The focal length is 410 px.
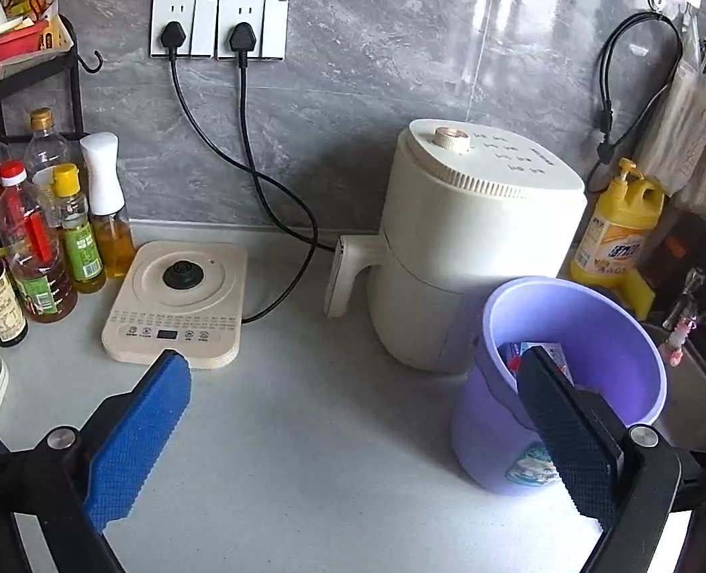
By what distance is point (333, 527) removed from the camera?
0.34 m

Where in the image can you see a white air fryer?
(473, 237)

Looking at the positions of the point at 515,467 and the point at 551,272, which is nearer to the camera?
the point at 515,467

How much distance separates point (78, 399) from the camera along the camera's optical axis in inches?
15.12

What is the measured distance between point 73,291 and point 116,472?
535 millimetres

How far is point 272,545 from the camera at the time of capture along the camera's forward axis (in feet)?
1.04

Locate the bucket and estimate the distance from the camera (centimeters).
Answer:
(574, 338), 41.4 centimeters

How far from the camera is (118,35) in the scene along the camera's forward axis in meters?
0.40

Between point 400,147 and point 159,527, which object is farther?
point 400,147

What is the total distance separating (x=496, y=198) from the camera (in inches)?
13.71

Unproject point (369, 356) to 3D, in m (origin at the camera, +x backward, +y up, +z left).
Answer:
(-0.513, -0.088, -0.020)

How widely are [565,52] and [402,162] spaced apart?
0.33 metres

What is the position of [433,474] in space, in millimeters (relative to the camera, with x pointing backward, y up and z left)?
(-394, -198, -83)

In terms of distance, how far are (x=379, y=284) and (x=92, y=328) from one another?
38.1 centimetres

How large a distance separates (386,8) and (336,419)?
49.1 cm

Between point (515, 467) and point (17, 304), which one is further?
point (17, 304)

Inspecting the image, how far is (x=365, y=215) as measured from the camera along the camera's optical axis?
0.62 meters

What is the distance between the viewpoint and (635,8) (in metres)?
0.42

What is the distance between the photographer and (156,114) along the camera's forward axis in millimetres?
478
